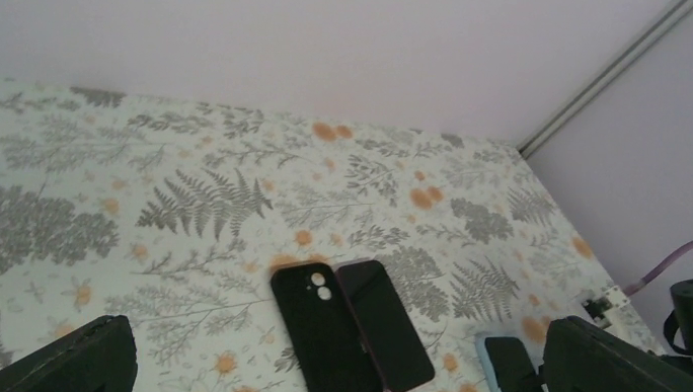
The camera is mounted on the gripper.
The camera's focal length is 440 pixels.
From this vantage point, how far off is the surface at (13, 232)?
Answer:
About 366 mm from the camera.
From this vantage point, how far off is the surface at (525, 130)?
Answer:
About 948 mm from the camera.
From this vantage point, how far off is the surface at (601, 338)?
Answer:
About 79 mm from the camera.
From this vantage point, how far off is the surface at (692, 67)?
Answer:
About 758 mm from the camera.
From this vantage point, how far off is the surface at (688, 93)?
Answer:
About 764 mm from the camera.
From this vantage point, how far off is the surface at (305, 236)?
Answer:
About 523 mm from the camera.
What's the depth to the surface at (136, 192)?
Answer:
448 mm, roughly.
